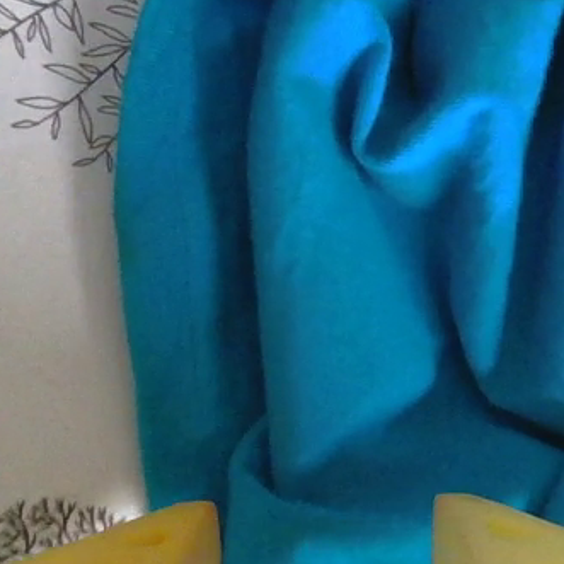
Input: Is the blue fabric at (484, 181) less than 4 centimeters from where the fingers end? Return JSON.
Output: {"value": false}
